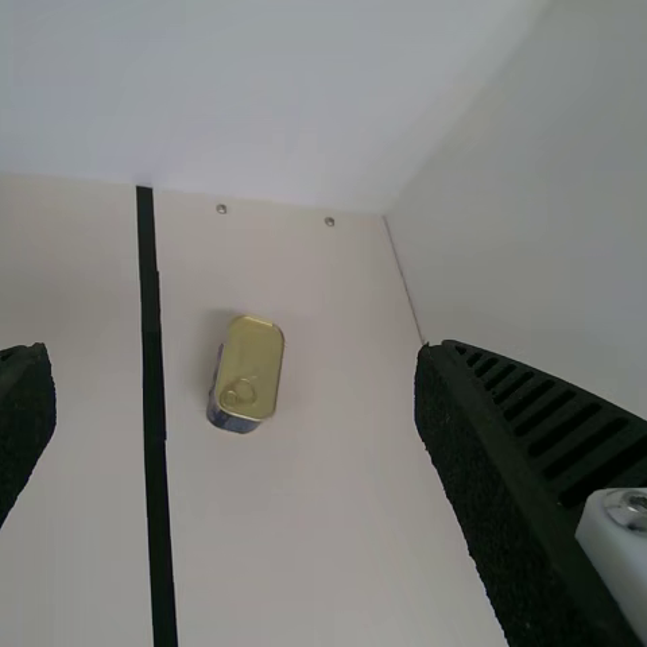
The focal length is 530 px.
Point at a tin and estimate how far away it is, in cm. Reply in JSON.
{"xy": [250, 367], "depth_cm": 47.9}
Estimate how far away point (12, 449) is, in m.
0.10
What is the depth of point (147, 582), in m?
0.41
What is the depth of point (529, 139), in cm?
49.4
